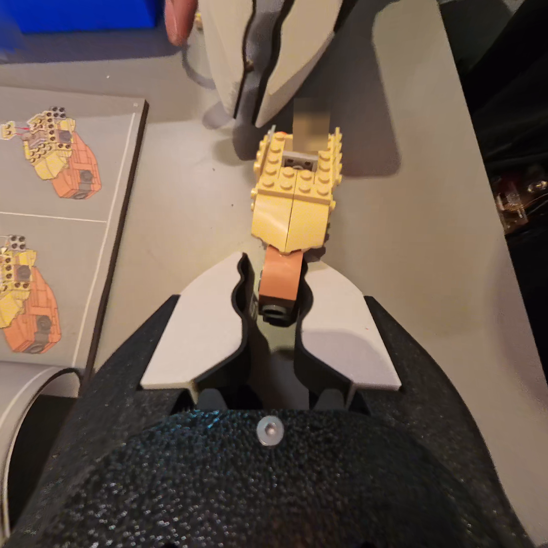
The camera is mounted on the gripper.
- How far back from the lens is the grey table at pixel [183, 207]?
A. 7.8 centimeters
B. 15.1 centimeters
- B
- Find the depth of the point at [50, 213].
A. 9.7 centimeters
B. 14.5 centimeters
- B
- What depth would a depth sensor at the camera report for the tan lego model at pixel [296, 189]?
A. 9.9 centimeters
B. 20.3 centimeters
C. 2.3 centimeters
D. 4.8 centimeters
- A
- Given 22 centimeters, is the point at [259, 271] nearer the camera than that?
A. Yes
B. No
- A
